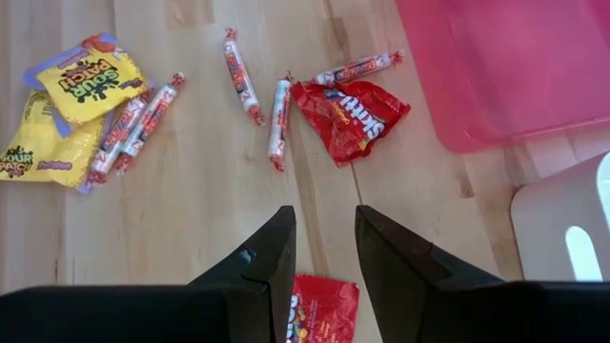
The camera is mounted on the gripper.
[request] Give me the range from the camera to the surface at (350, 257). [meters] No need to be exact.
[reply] About 0.23 meters.
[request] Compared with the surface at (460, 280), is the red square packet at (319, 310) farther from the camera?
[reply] Yes
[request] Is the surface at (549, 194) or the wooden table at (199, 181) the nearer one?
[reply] The surface at (549, 194).
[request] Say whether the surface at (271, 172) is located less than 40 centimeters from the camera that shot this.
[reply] Yes
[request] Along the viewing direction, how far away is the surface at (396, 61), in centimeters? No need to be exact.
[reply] 26 centimeters.
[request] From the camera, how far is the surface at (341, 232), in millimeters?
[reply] Roughly 230 millimeters from the viewpoint.
